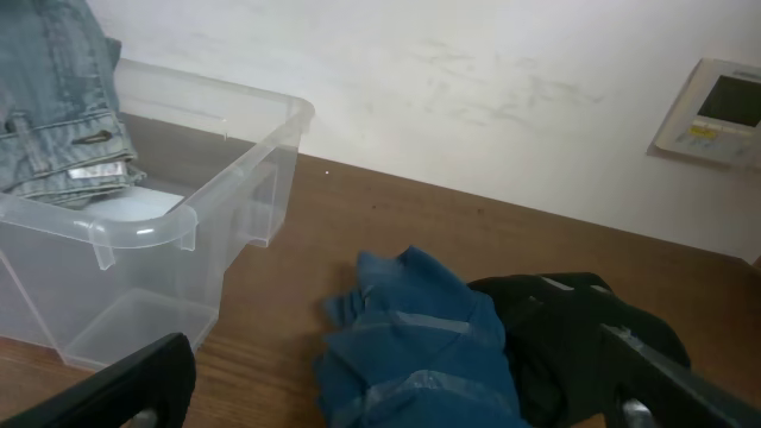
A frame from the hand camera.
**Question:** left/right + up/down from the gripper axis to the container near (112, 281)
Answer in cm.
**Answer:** 13.8 cm to the left, 4.4 cm down.

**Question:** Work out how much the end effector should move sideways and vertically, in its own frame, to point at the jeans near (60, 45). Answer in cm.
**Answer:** 27.9 cm to the left, 6.5 cm up.

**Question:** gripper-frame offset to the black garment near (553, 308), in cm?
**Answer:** 14.3 cm to the right, 13.0 cm down, 18.2 cm forward.

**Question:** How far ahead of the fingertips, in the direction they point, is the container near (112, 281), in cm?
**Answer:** 9.3 cm.

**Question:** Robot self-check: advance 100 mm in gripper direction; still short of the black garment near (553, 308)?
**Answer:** Yes.

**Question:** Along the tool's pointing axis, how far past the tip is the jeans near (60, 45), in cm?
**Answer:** 29.0 cm.

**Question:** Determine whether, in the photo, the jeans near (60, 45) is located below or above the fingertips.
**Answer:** Above.

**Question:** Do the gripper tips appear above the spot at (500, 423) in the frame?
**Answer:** Yes.

